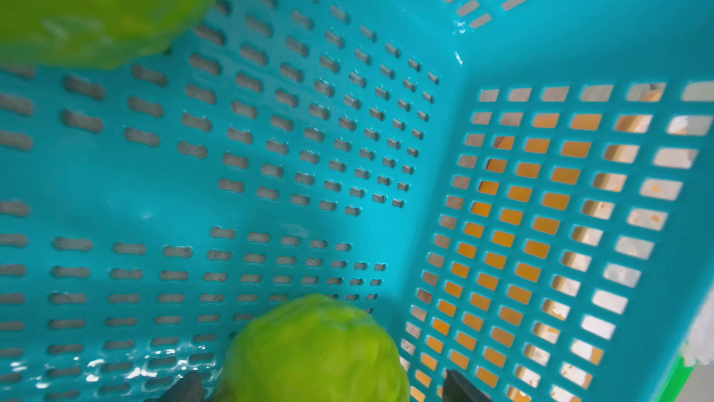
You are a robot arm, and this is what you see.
The blue basket @ (441, 148), left of the hand or right of it? Reply in plain English.
Answer: The blue basket @ (441, 148) is positioned to the gripper's right.
Tell me how much farther the gripper must advance to line up with the blue basket @ (441, 148). Reply in plain English.
Answer: The gripper's remaining advance to be level with the blue basket @ (441, 148) is 3.6 in.
The blue basket @ (441, 148) relative to the end effector axis, up/down, as seen from the wrist camera? Reply in plain English.
Answer: Looking through the wrist camera, the vertical separation between the gripper's forward line and the blue basket @ (441, 148) is 2.2 in up.
